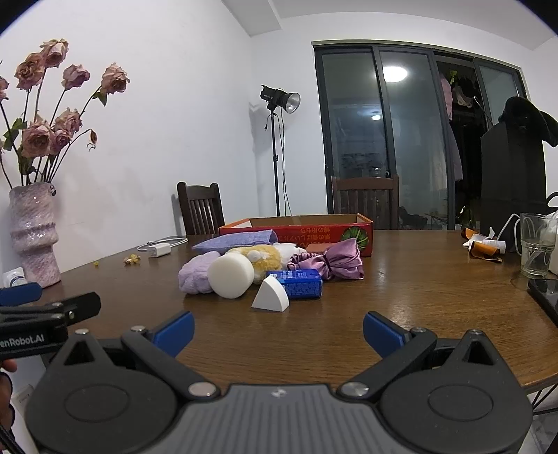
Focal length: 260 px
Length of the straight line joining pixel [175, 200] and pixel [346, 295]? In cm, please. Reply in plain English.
Straight line: 102 centimetres.
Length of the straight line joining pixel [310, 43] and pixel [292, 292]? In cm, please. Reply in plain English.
Straight line: 249 centimetres.
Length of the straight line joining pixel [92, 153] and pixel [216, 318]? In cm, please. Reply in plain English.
Straight line: 74 centimetres.
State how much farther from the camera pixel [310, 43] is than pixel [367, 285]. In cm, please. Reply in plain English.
Around 146 centimetres, I think.
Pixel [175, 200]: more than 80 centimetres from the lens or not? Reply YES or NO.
YES.
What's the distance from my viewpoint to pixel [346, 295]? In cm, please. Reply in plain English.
About 33 centimetres.
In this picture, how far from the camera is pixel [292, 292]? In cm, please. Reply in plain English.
Roughly 33 centimetres.
